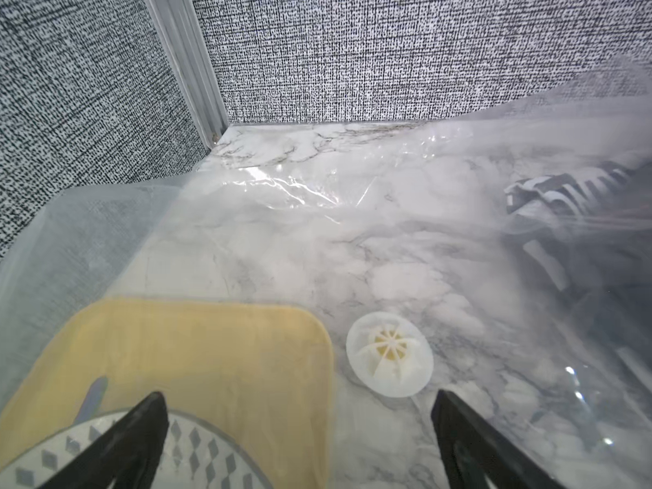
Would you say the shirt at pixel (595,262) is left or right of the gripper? Right.
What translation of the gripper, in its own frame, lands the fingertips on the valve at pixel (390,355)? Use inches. It's 2.4 inches to the right, 2.0 inches down and 2.7 inches forward in the gripper's frame.
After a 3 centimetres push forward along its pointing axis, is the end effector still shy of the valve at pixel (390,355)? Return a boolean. True
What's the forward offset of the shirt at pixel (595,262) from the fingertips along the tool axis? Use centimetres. Roughly 11.2 centimetres.
